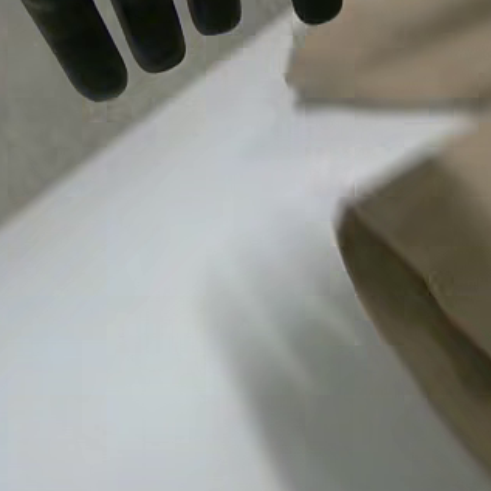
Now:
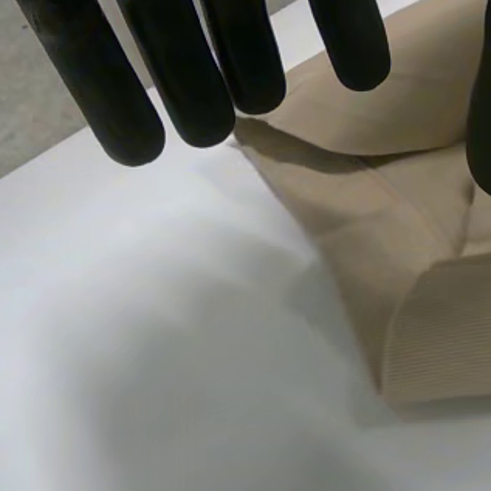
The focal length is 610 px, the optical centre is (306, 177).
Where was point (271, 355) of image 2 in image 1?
[285, 216]
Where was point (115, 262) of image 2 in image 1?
[224, 165]
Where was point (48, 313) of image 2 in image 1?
[188, 194]
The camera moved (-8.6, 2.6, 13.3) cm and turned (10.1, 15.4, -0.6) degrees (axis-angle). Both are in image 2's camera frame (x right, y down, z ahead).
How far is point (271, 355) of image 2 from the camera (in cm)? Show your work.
In image 1: (285, 216)
Lens distortion: small
Corrected for the turn = (285, 216) rotated by (-10.1, -15.4, 0.6) degrees = (111, 330)
Disparity in x = 111 − 271 = -160 px
Pixels from centre = 111 − 306 = -195 px
Depth = (focal length × move right − pixels from centre × move ahead) ÷ disparity = (610 × (-8.6) − (-195) × 13.3) ÷ (-160) = (-5246 − (-2593.5)) ÷ (-160) = -2652.5 ÷ (-160) = 16.6 cm
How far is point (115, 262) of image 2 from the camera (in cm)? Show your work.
In image 1: (224, 165)
Lens distortion: small
Corrected for the turn = (224, 165) rotated by (-10.1, -15.4, 0.6) degrees = (43, 275)
Disparity in x = 43 − 115 = -72 px
Pixels from centre = 43 − 306 = -263 px
Depth = (focal length × move right − pixels from centre × move ahead) ÷ disparity = (610 × (-8.6) − (-263) × 13.3) ÷ (-72) = (-5246 − (-3497.9)) ÷ (-72) = -1748.1 ÷ (-72) = 24.3 cm
